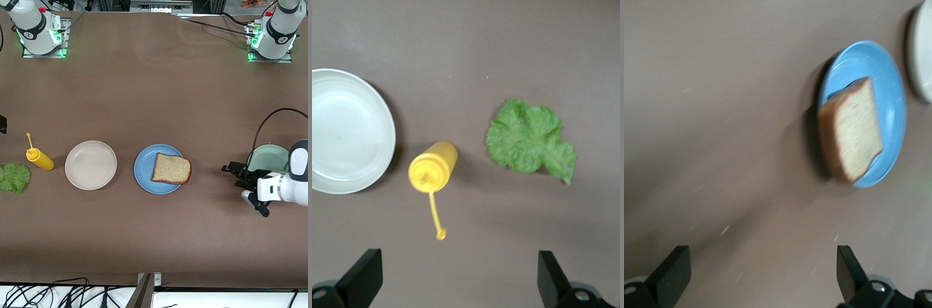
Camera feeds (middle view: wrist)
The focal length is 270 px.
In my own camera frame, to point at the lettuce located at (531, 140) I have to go up.
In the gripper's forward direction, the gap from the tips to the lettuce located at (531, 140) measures 27.2 centimetres.
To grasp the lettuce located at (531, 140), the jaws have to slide right.
